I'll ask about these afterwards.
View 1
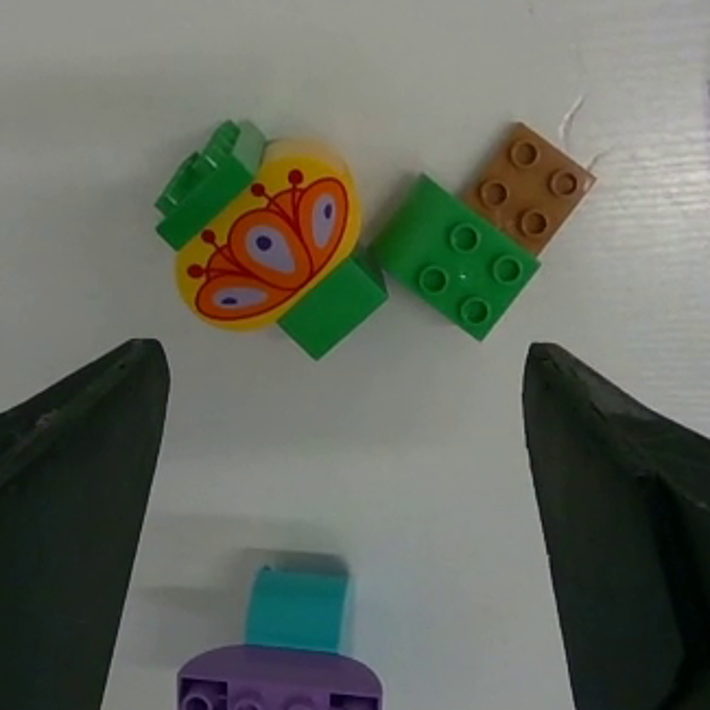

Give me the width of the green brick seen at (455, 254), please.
roughly 3.1 cm
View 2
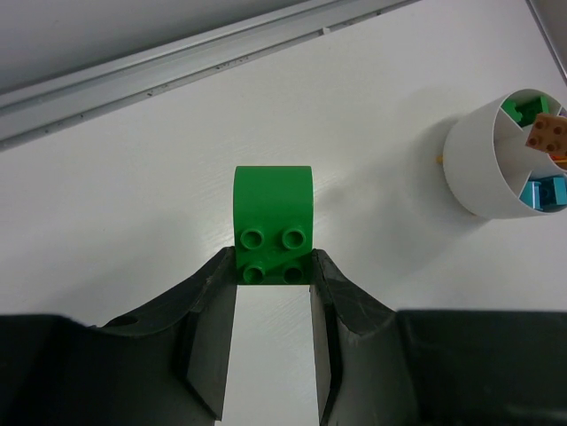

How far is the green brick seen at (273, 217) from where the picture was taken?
roughly 13.2 cm
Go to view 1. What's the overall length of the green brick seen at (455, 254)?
roughly 4.6 cm
